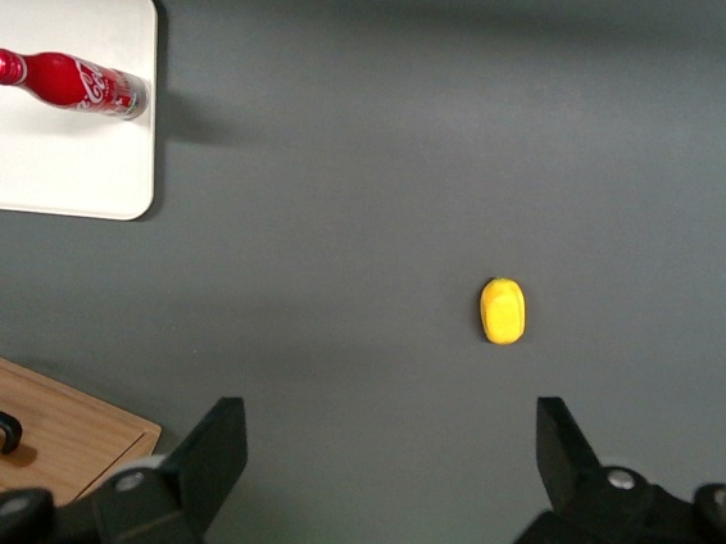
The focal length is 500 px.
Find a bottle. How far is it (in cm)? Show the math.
Pixel: (76, 82)
Opposite edges: (66, 107), (76, 58)
Apparent size = sqrt((76 - 66)^2 + (107 - 58)^2) = 50 px
Actual size ≈ 4.7 cm
Depth = focal length * actual size / apparent size = 500 * 4.7 / 50 = 47.0 cm
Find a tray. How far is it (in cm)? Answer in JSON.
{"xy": [66, 172], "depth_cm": 57.4}
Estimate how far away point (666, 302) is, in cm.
62.2
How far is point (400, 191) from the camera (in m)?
0.592
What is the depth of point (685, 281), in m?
0.619
